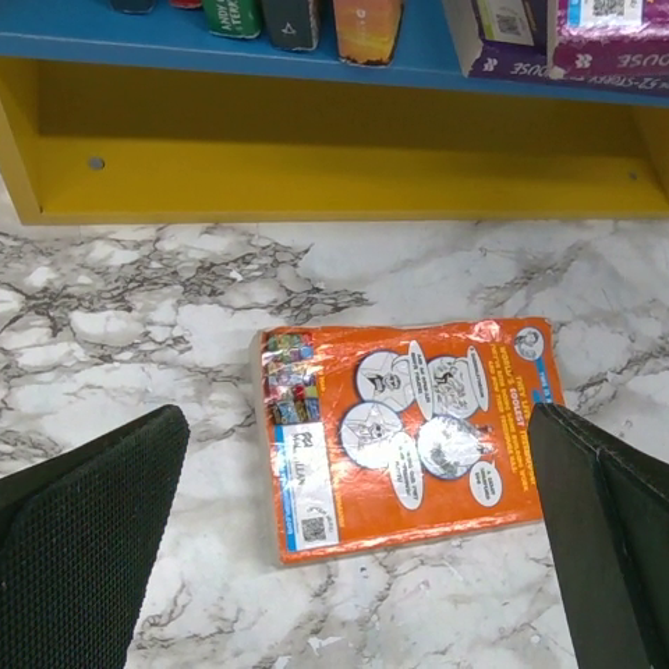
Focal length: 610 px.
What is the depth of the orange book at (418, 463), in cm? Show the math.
Actual size ~ 12.5 cm
Edge pixels: (399, 329), (430, 538)
Apparent size = sqrt((430 - 399)**2 + (538 - 329)**2) = 211 px
Distance = focal length * actual size / apparent size = 610 * 12.5 / 211 = 36.1 cm
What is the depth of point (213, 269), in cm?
38.6
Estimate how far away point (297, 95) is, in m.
0.44
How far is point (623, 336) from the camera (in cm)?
47.1
